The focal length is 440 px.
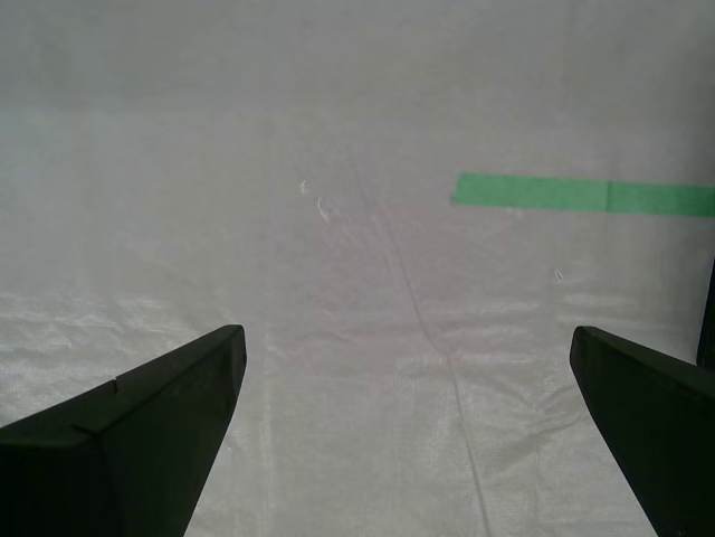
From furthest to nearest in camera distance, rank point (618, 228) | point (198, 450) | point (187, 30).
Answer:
point (618, 228) > point (187, 30) > point (198, 450)

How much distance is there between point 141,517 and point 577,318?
0.264m

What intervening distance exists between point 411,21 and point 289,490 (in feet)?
0.954

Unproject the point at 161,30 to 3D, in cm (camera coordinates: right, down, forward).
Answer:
(-11.4, -13.4, 24.1)

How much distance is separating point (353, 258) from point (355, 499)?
15.4 centimetres

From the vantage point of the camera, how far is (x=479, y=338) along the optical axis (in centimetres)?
27.1

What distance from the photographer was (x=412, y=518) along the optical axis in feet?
0.926

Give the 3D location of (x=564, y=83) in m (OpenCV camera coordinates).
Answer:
(0.116, -0.110, 0.255)

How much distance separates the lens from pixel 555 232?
266mm

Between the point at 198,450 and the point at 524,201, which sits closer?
the point at 198,450

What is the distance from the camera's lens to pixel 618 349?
3.50 inches

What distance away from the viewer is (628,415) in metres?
0.086

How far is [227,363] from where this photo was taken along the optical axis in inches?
3.74

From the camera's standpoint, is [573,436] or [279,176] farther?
[573,436]

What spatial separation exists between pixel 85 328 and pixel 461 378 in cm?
22.8

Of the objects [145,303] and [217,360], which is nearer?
[217,360]

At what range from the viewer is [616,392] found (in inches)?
3.50

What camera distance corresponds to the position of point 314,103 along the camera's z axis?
9.82 inches

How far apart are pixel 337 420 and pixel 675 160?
0.260 metres

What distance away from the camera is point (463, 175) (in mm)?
259

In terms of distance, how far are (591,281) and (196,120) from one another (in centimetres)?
25.4

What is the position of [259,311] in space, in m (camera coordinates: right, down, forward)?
(-0.064, 0.024, 0.262)

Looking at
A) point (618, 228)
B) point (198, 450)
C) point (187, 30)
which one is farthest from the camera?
point (618, 228)
